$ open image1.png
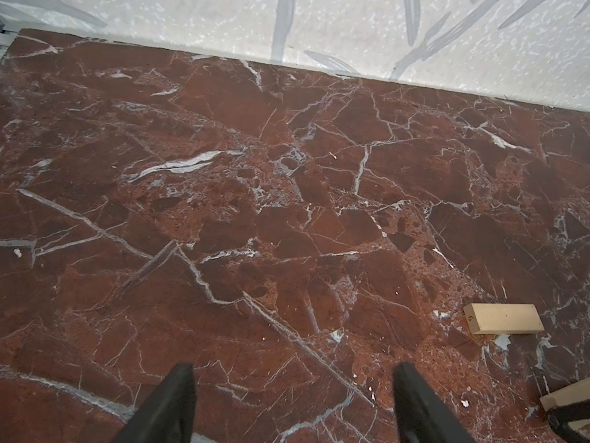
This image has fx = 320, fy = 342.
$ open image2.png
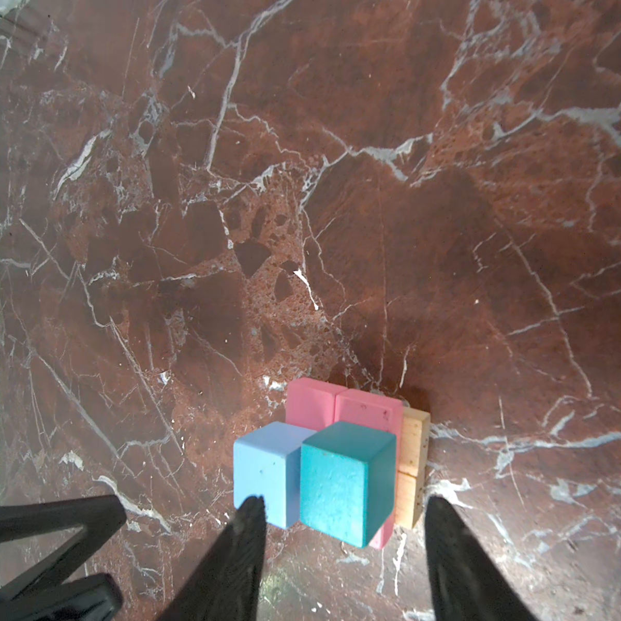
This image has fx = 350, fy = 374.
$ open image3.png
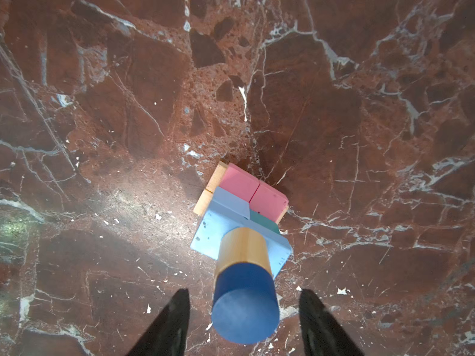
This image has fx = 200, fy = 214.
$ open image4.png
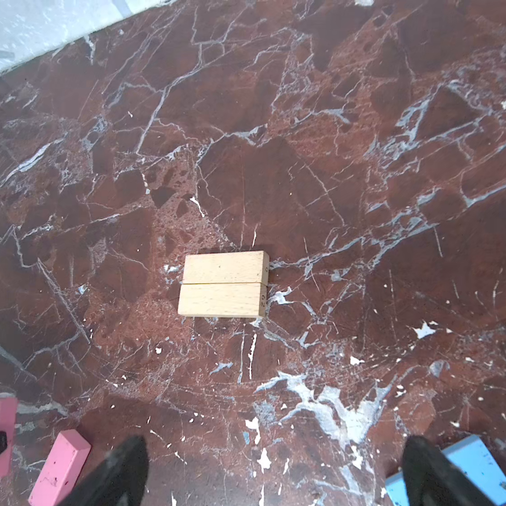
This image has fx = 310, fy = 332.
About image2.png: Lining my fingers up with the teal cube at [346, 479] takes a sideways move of 0.3 cm to the right.
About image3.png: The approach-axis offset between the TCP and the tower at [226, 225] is 4.1 cm.
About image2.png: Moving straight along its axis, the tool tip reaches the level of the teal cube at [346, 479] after 2.6 cm.
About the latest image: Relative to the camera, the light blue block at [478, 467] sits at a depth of 16.9 cm.
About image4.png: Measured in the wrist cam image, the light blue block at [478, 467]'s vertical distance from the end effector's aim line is 7.7 cm down.
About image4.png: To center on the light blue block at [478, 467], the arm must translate right.
